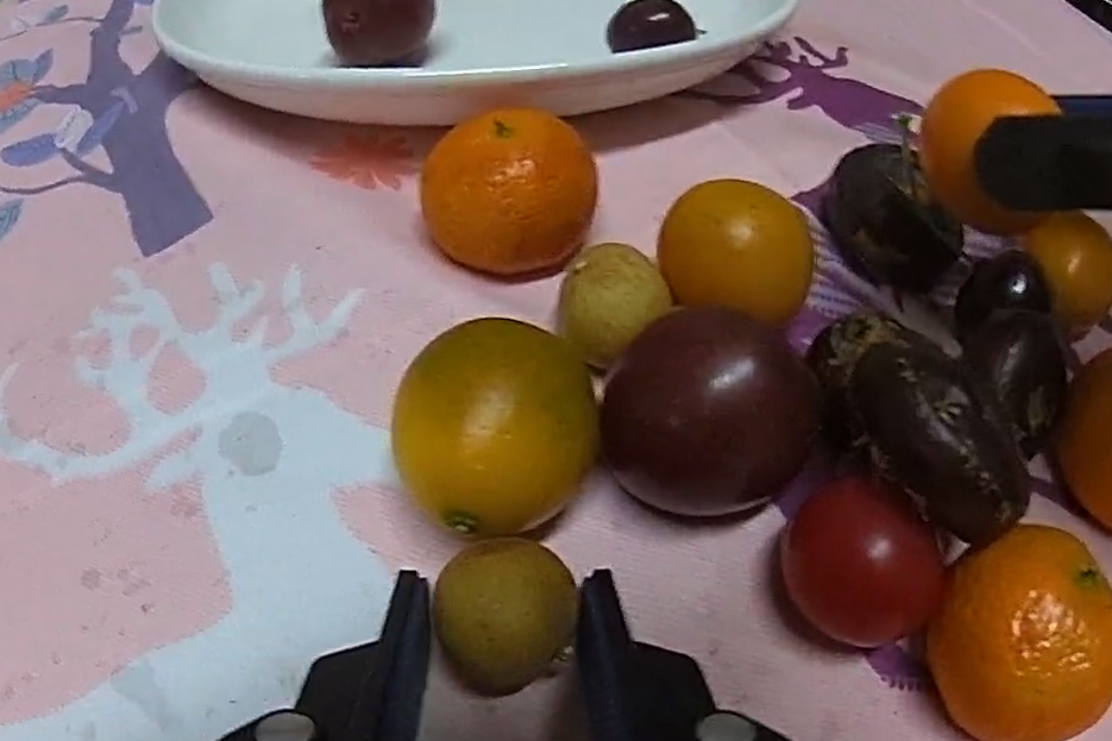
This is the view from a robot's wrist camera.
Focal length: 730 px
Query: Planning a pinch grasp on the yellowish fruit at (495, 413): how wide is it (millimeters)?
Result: 35 mm
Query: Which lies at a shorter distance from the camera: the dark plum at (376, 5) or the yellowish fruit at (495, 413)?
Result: the yellowish fruit
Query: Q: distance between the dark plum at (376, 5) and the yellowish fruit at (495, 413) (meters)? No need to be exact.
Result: 0.16 m
